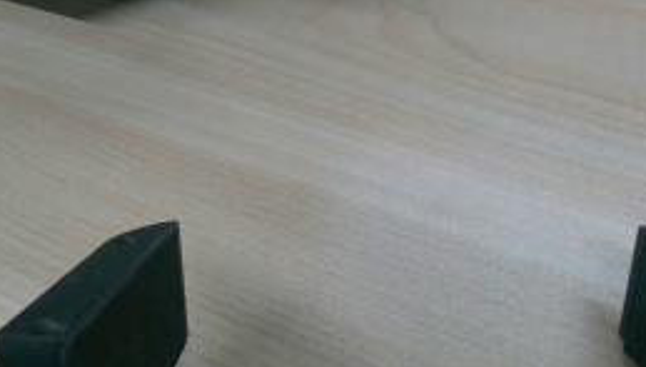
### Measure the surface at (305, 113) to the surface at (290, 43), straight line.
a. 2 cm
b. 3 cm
a

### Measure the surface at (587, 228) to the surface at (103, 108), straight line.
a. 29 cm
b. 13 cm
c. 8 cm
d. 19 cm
c

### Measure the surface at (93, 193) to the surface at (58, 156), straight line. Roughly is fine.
1 cm.

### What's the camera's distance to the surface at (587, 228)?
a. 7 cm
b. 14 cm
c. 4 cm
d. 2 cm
a

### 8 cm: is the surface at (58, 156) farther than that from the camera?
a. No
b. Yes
b

